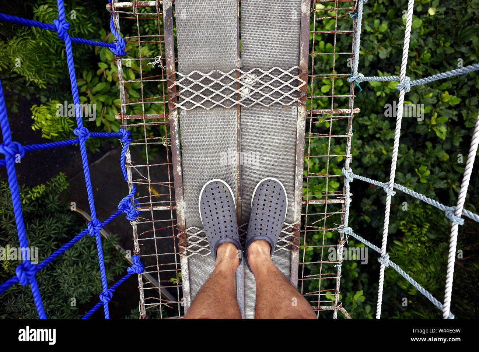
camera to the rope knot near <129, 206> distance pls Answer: 97.9 centimeters
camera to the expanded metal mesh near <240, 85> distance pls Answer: 93.3 centimeters
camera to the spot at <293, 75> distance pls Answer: 92.1 centimeters
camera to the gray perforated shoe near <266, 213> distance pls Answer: 95.5 centimeters
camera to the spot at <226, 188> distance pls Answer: 97.5 centimeters
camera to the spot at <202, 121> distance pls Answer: 93.9 centimeters
